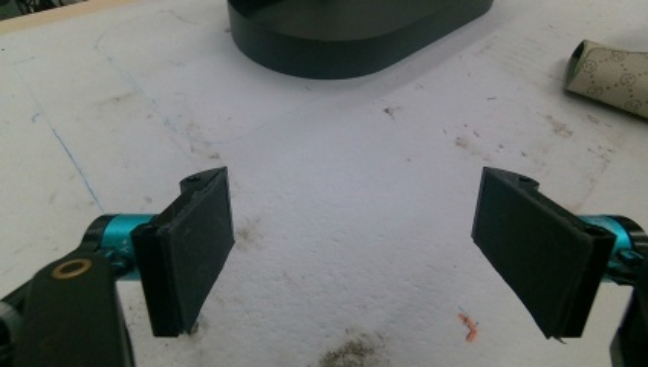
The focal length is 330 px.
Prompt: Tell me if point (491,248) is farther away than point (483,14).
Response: No

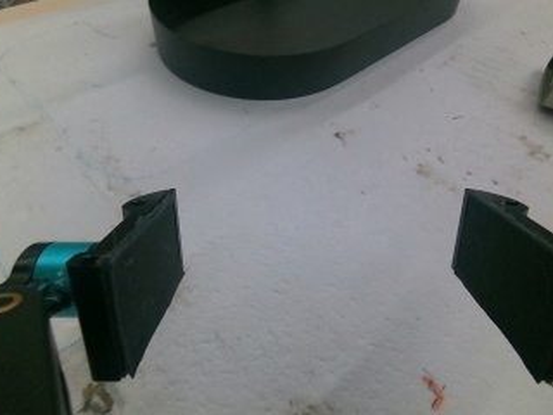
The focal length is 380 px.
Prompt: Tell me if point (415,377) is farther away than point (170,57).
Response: No

